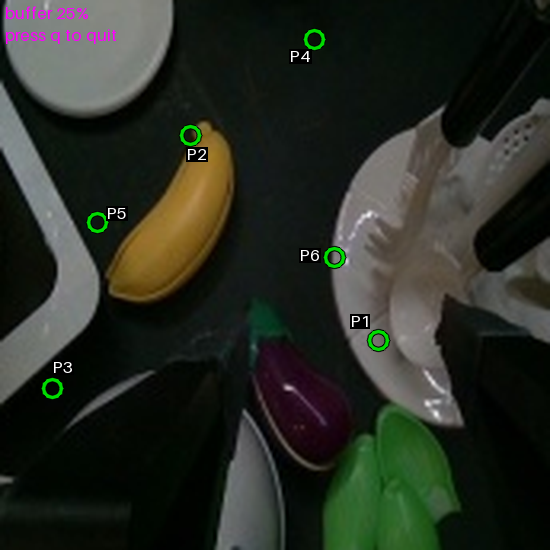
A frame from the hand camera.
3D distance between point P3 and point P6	165 millimeters
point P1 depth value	283 millimeters
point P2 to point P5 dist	67 millimeters
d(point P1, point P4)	154 millimeters
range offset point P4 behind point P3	44 millimeters
